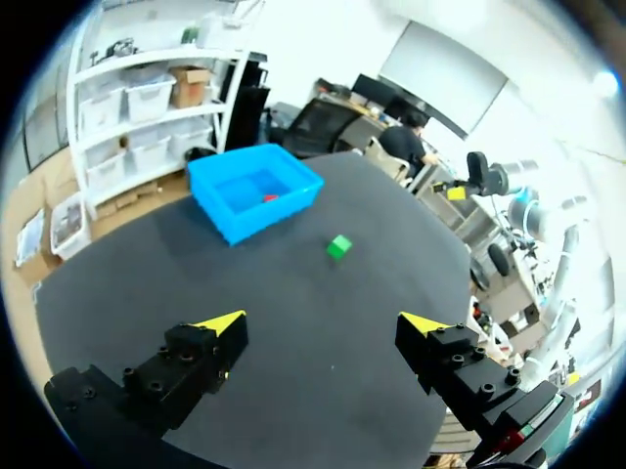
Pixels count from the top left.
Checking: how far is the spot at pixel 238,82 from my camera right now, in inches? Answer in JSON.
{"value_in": 39.8}

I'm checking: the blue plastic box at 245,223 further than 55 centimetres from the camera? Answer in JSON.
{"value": false}

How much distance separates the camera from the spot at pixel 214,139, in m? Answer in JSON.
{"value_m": 1.422}

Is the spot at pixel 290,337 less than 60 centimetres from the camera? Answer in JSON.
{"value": true}

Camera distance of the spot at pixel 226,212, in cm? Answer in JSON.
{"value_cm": 27.3}

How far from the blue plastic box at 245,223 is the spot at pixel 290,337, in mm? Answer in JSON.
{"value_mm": 184}

